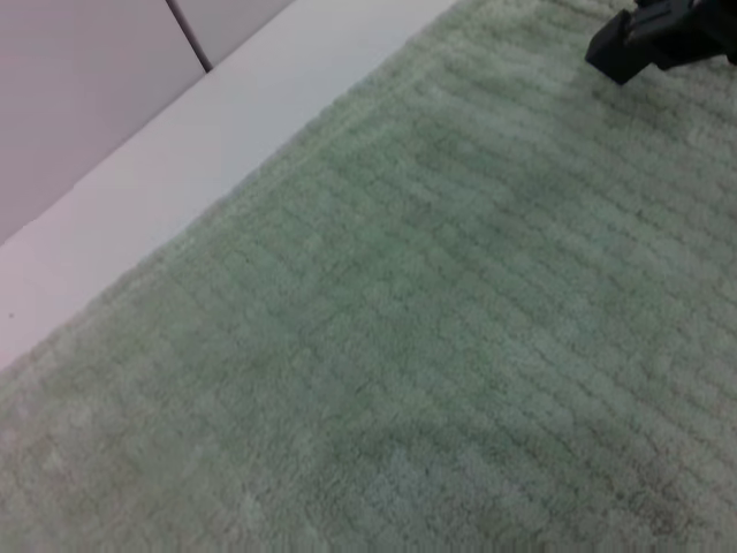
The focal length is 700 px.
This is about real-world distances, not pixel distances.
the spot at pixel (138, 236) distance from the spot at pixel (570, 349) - 0.192 m
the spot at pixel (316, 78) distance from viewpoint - 0.340 m
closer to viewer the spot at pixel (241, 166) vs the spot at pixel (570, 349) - the spot at pixel (570, 349)
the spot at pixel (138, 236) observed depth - 0.315 m
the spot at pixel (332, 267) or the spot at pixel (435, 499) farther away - the spot at pixel (332, 267)
